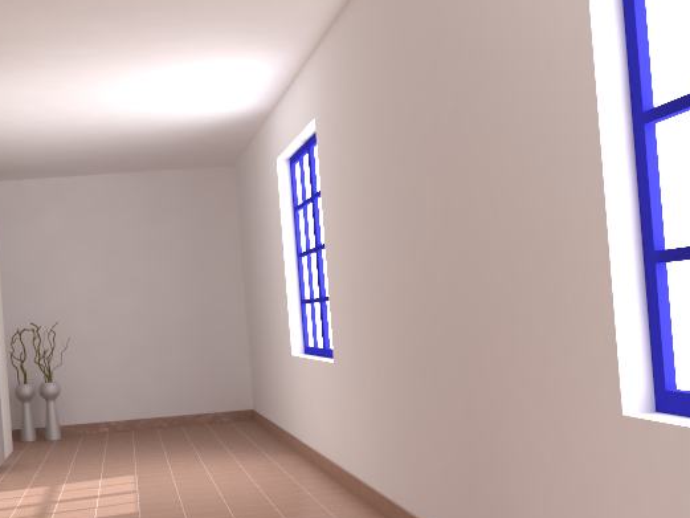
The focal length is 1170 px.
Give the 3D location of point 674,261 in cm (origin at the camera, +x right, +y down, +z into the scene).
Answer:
(77, 1, 286)

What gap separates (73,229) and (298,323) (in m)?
3.59

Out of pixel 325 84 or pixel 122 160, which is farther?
pixel 122 160

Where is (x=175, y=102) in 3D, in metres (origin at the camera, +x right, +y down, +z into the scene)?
(-1.15, -1.06, 7.93)

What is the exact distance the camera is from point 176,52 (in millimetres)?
6460

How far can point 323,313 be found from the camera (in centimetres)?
767

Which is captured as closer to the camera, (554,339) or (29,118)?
(554,339)

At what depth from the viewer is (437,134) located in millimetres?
4386

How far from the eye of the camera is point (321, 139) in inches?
266

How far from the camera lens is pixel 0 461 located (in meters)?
8.50

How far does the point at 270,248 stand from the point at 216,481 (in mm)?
2498

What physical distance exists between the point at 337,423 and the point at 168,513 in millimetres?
1204

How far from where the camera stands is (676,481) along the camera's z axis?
2685 millimetres

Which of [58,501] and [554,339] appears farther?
[58,501]

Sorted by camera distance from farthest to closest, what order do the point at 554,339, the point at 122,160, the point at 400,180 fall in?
the point at 122,160, the point at 400,180, the point at 554,339

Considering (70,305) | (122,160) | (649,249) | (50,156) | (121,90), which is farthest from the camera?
(70,305)

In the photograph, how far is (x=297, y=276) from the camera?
8.57 m

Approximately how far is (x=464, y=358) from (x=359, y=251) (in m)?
1.75

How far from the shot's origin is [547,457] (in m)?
3.47

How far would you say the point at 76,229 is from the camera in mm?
11221

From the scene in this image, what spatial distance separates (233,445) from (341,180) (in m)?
3.62

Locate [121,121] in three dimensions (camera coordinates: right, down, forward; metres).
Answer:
(-1.62, -1.00, 8.45)

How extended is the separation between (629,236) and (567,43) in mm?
545
